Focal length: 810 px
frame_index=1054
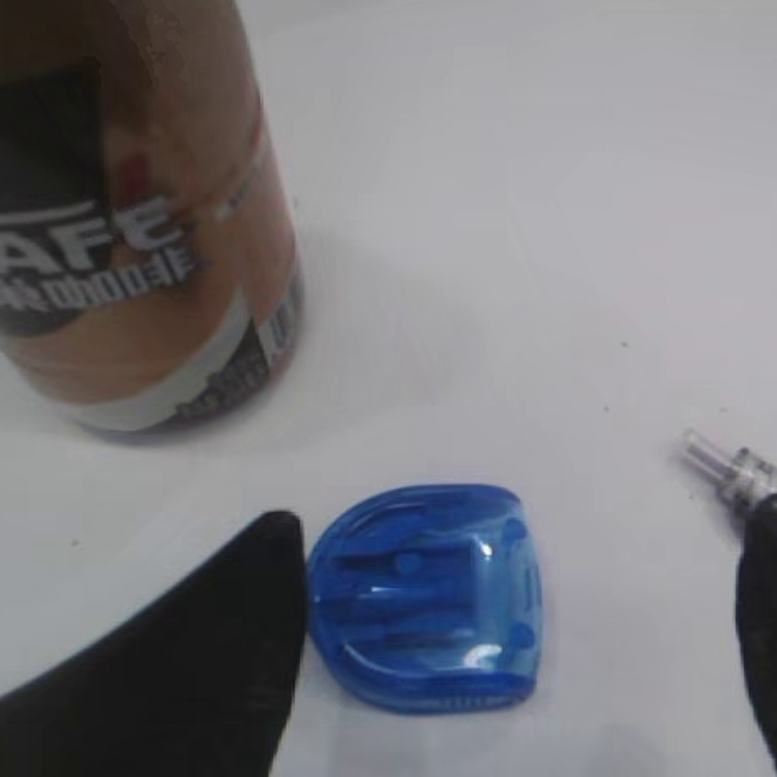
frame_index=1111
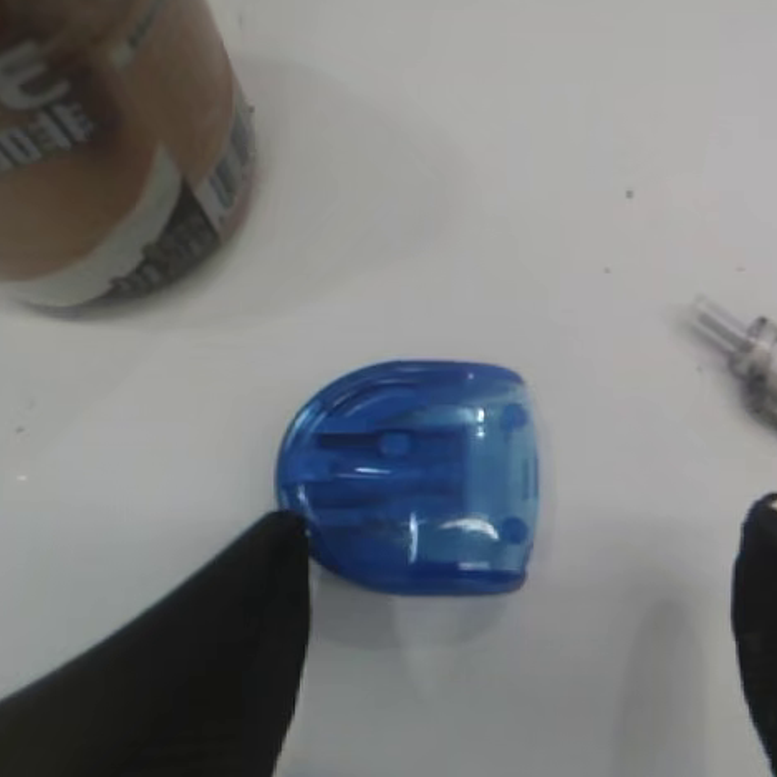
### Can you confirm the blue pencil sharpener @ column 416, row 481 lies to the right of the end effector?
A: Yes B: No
B: No

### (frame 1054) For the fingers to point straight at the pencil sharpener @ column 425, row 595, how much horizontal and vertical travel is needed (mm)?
left: 16 mm / down: 15 mm

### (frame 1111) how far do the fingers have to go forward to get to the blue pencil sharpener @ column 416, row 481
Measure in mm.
9 mm

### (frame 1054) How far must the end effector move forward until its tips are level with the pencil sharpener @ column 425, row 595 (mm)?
13 mm

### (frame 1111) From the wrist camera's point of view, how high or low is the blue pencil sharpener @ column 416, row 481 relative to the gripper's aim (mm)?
up: 9 mm

